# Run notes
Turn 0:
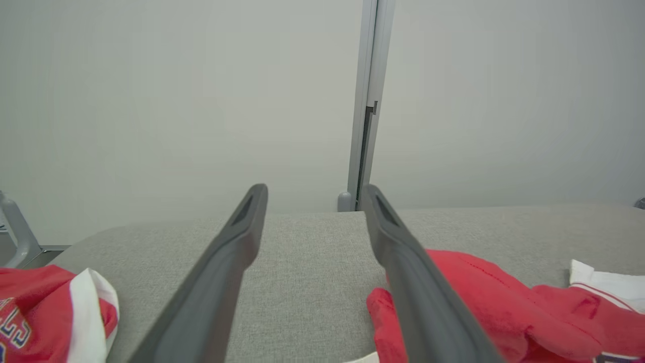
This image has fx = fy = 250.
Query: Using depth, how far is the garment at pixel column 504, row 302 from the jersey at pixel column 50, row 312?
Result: About 0.351 m.
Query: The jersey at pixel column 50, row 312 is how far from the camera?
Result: About 0.189 m.
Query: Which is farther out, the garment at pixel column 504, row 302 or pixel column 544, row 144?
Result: Pixel column 544, row 144.
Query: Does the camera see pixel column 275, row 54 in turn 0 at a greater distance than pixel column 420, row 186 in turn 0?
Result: No.
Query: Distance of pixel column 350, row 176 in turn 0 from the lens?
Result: About 0.706 m.
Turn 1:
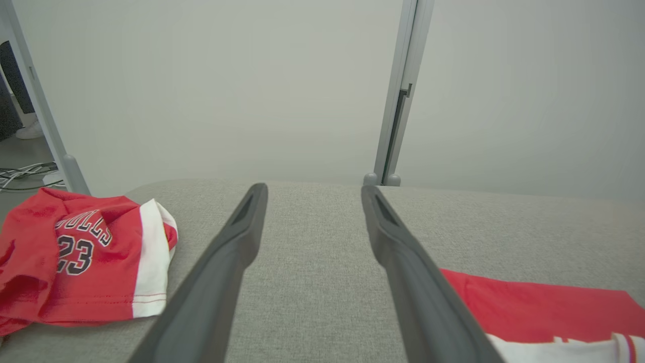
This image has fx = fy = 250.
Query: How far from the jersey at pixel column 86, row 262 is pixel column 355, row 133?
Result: About 0.603 m.
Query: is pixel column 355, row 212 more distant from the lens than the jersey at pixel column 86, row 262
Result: Yes.
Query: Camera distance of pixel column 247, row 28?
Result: About 0.582 m.
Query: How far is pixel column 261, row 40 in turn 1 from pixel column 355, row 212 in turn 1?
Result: About 0.490 m.
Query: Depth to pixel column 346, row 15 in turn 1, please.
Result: About 0.560 m.
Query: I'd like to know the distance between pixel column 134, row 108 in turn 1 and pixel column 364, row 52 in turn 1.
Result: About 0.655 m.
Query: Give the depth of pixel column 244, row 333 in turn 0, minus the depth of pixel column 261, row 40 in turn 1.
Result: -0.372 m.
